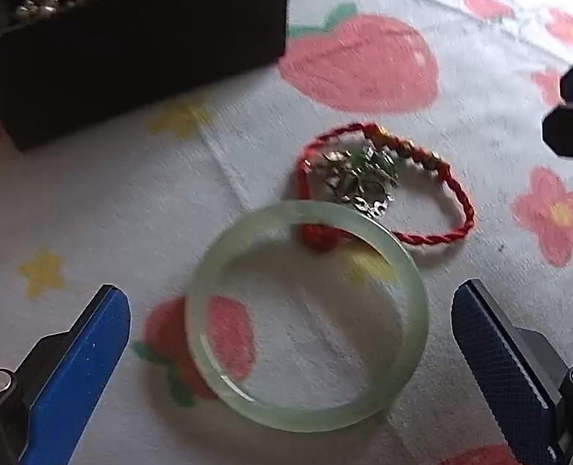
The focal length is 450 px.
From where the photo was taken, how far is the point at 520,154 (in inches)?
6.67

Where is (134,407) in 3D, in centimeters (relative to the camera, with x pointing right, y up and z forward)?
(-4.4, -5.3, 12.0)

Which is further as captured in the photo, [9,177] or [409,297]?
[9,177]

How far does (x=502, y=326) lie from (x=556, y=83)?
0.557ft

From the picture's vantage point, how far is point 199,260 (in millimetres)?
144

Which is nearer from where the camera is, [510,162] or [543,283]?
[543,283]

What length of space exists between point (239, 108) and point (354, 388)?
116 mm

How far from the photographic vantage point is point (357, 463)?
0.114 meters

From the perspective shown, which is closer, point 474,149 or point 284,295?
point 284,295

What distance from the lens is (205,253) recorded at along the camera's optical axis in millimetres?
131

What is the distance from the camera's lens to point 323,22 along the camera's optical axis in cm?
20.7

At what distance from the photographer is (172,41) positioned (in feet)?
0.505

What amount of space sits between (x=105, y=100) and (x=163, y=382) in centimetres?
10.9

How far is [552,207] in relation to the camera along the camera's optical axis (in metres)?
0.157

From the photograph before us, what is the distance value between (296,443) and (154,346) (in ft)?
0.165

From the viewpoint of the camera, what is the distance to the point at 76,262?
141 millimetres

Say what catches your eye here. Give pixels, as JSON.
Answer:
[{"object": "red cord bracelet", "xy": [461, 206]}, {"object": "pale green jade bangle", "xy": [200, 313]}]

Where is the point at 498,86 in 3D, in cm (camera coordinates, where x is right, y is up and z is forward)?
(10.2, 6.7, 19.0)
